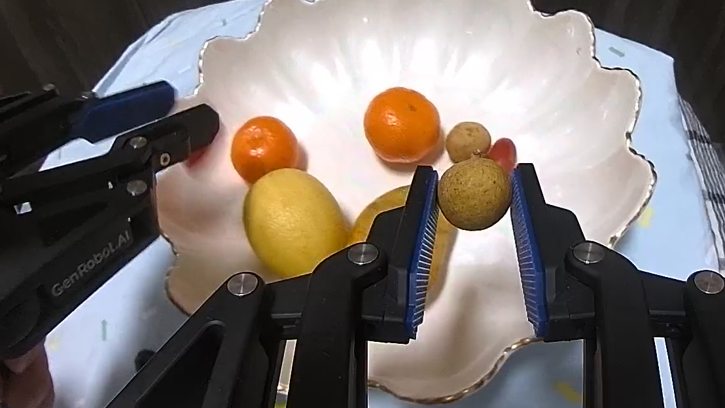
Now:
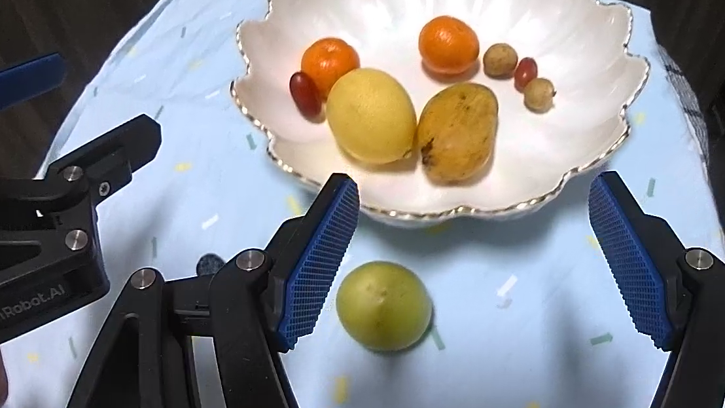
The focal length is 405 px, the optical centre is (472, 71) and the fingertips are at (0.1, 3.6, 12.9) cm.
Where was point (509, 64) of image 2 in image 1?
[477, 151]
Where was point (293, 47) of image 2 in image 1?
[228, 125]
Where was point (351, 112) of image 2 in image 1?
[259, 231]
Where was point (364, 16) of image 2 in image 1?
[314, 81]
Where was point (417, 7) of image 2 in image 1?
[379, 67]
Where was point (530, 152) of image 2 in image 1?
[491, 275]
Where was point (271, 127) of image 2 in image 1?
[181, 239]
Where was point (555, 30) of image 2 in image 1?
[539, 102]
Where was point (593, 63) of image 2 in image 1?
[586, 152]
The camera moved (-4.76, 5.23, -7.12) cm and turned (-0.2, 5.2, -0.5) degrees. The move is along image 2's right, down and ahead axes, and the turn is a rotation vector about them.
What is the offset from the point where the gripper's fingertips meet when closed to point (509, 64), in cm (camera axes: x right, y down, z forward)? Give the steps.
Match in image 1: (477, 151)
Lens distortion: small
Corrected for the turn = (477, 151) rotated by (0.2, -5.2, 0.5) degrees = (439, 150)
Disparity in y = 150 − 64 = 86 px
Pixels from centre = 150 − 71 = 79 px
Depth = (focal length × move down − pixels from centre × move ahead) ÷ disparity = (405 × 5.23 − 79 × (-7.12)) ÷ 86 = (2118.15 − (-562.48)) ÷ 86 = 2680.63 ÷ 86 = 31.2 cm
Right of the camera = (x − centre x) × depth ÷ focal length = (509 − 472) × 31.2 ÷ 405 = 2.9 cm
Down from the camera = (y − centre y) × depth ÷ focal length = (64 − 71) × 31.2 ÷ 405 = -0.5 cm
From the fingertips = (right, down, depth) − fingertips = (2.9, -0.5, 31.2) − (0.1, 3.6, 12.9) = (2.8, -4.1, 18.3) cm
Between the fingers? no
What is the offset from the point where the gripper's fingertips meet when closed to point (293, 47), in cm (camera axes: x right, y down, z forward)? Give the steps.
Match in image 1: (228, 125)
Lens distortion: too large to triangulate
Depth by eye ≈ 29.3 cm
Right of the camera ≈ -14.0 cm
Down from the camera ≈ -1.8 cm
From the fingertips = (right, down, depth) − fingertips = (-14.0, -1.8, 29.3) − (0.1, 3.6, 12.9) = (-14.1, -5.4, 16.4) cm
Between the fingers? no
